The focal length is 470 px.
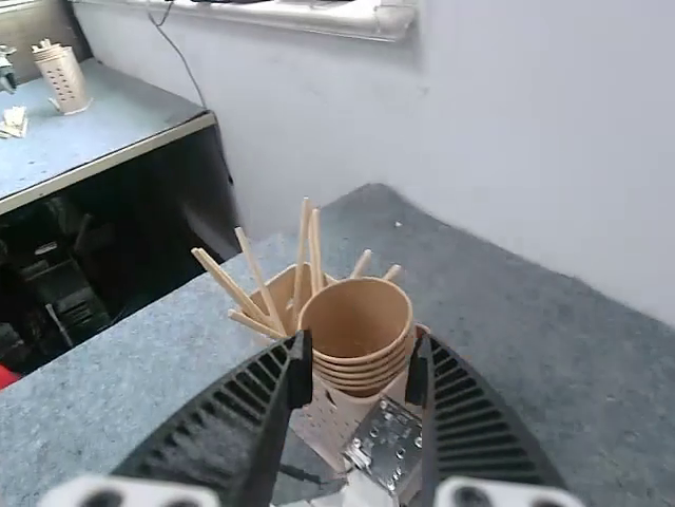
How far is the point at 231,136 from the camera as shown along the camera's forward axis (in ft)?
3.527

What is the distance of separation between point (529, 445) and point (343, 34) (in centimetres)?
62.2

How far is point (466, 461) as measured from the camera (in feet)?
0.276

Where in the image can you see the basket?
(323, 413)

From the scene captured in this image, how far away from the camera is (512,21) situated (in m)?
0.450

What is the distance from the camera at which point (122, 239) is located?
1.707 metres

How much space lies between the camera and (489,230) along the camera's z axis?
608 mm

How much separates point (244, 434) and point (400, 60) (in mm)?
564

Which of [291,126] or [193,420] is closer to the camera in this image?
[193,420]

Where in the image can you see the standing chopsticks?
(254, 270)

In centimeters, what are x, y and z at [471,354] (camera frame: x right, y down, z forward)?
(12.9, 10.3, 49.3)

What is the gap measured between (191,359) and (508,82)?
0.446 meters

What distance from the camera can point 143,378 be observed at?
51.9 centimetres

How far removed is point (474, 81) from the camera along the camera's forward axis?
1.681ft

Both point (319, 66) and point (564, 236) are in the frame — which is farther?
point (319, 66)

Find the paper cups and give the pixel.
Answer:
[353, 307]

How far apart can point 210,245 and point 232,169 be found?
44.4 cm

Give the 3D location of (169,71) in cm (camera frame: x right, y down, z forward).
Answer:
(-42.6, -43.7, 114.2)

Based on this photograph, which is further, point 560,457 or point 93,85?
point 93,85

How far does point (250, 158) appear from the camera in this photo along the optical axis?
1061mm
